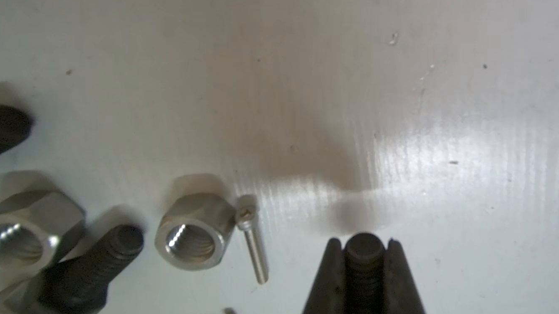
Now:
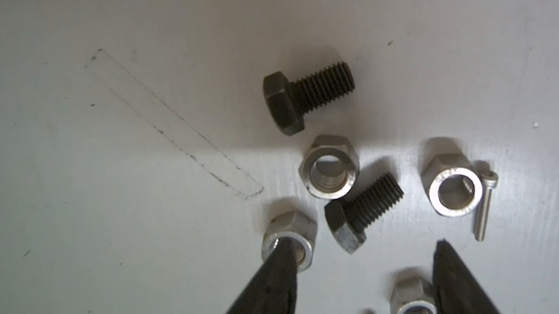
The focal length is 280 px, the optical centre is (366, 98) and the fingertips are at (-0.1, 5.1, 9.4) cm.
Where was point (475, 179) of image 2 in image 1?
[210, 229]
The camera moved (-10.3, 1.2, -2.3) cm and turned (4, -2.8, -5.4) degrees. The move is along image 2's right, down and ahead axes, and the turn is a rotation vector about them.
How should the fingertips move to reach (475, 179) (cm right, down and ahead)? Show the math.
Same point in image 1: (210, 229)
Lens distortion: small
Without the rotation = (210, 229) rotated by (-4, 2.8, 5.4) degrees = (210, 235)
Shift in x = 210 - 475 = -265 px
Pixels from centre = 210 - 366 = -156 px
Depth = (focal length · move right - pixels from centre · move ahead) / shift = (280 · (-10.3) - (-156) · (-2.3)) / (-265) = (-2884 - 358.8) / (-265) = -3242.8 / (-265) = 12.2 cm
Right of the camera ≈ 4.8 cm
Down from the camera ≈ 3.3 cm
Offset = (right, down, depth) - fingertips = (4.8, 3.3, 12.2) - (-0.1, 5.1, 9.4) = (4.9, -1.8, 2.8) cm
If I closed now, would that point be between the fingertips? no
